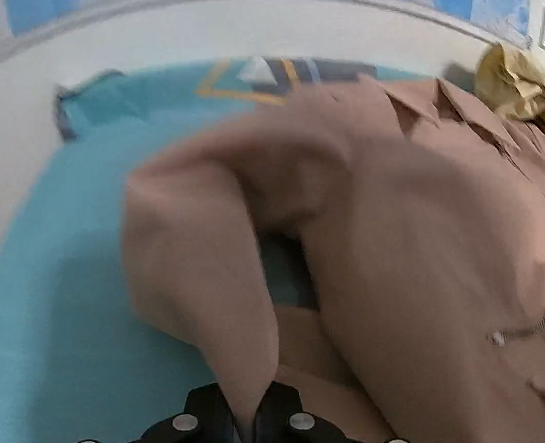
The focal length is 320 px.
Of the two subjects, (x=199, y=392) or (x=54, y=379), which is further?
(x=54, y=379)

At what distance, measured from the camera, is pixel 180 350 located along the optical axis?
0.450ft

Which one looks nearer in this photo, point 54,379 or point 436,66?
point 54,379

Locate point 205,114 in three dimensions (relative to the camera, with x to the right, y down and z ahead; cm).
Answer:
(-7.9, -13.6, 37.2)

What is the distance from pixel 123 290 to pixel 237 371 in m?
0.106

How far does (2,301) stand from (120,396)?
11.7 cm

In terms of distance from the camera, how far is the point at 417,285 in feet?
0.391

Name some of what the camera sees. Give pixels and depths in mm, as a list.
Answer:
- dusty-pink zip jacket (443, 248): 129 mm

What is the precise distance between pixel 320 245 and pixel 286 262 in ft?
0.110

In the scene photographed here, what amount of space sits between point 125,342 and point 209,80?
33.1 cm

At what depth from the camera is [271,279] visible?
0.564 feet

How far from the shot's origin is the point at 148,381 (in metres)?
0.124

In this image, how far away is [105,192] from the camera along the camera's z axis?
229 mm

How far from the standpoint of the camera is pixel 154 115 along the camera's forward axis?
372 mm

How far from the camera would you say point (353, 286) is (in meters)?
0.133

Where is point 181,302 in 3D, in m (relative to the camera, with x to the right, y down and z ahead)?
(-0.029, 0.026, 0.097)

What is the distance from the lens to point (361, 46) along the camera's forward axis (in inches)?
14.46

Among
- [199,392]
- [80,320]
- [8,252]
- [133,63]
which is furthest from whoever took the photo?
[133,63]
